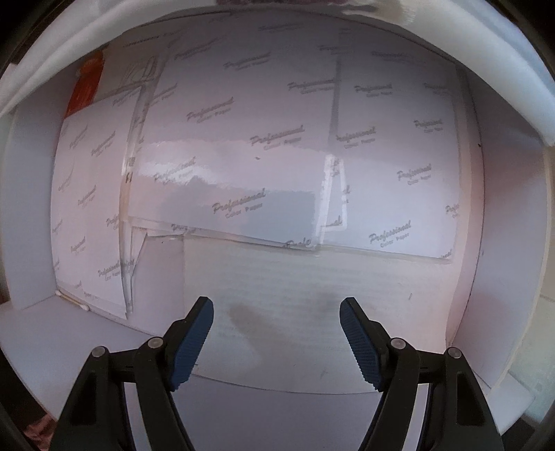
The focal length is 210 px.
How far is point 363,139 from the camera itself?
12.5 centimetres

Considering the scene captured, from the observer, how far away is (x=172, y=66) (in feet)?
0.402

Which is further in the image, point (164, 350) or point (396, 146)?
point (396, 146)

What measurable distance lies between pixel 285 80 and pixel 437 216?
0.481 feet

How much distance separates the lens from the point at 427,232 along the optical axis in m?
0.132

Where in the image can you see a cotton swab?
(72,301)

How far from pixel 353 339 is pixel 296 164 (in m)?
0.107

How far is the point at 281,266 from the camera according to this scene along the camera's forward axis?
0.481 feet

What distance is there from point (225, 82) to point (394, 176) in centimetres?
13.5

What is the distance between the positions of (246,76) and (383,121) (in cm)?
10.0

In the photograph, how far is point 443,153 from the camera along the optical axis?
0.121 m

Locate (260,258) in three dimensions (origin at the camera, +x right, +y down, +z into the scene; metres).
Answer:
(-0.008, 0.013, 0.147)

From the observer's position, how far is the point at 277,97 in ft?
0.406

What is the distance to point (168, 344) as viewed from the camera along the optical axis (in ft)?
0.234

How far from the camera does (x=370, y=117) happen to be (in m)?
0.122

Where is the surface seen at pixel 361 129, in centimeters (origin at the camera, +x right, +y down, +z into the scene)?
(5.9, -7.2, 12.4)

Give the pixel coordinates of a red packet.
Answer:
(85, 88)

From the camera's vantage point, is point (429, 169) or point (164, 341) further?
point (429, 169)
